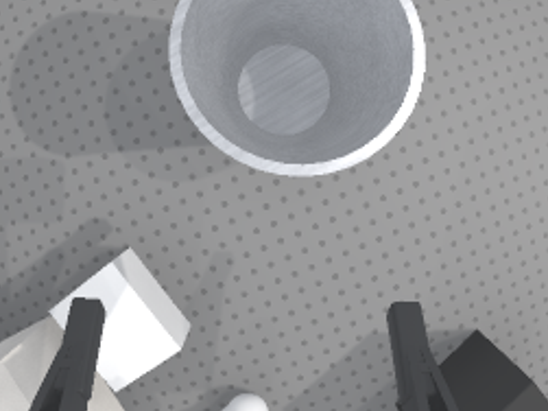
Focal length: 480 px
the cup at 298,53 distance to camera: 8.2 in.
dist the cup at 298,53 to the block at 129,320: 5.4 in.
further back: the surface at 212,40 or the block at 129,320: The block at 129,320.
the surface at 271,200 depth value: 8.7 in.
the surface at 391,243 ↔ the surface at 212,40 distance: 5.0 in.
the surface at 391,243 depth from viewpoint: 8.8 in.
